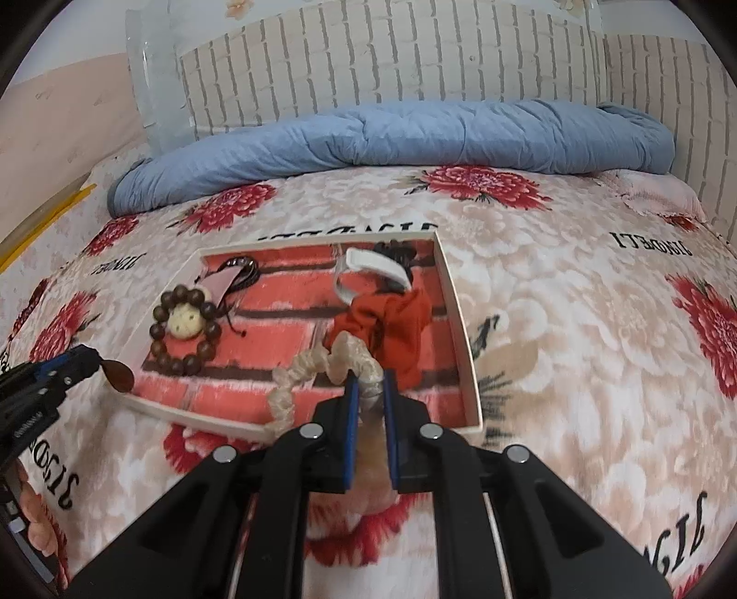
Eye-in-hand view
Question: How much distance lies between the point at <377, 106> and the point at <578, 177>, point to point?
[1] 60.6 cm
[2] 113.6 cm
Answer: [1] 60.6 cm

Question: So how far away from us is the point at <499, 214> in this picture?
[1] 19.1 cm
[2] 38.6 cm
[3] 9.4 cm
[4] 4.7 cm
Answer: [2] 38.6 cm

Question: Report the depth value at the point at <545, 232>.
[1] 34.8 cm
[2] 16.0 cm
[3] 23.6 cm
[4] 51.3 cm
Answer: [1] 34.8 cm

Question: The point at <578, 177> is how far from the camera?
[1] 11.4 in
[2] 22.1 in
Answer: [2] 22.1 in

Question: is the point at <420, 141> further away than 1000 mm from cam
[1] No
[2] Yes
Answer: [1] No

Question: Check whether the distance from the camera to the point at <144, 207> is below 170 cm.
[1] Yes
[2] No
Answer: [1] Yes

